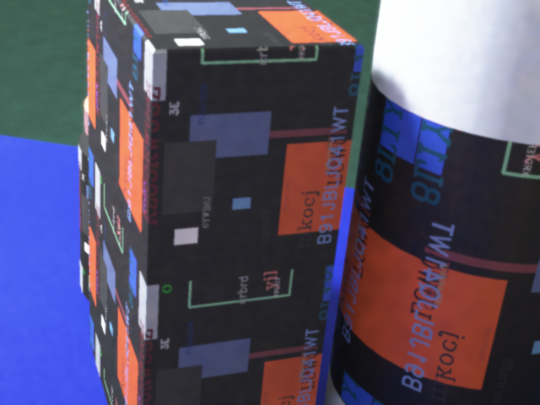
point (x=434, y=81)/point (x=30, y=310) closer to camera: point (x=434, y=81)
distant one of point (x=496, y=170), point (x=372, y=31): point (x=372, y=31)
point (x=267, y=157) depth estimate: 0.27 m
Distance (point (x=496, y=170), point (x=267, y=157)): 0.07 m
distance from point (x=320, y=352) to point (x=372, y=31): 2.79 m
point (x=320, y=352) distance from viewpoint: 0.31 m
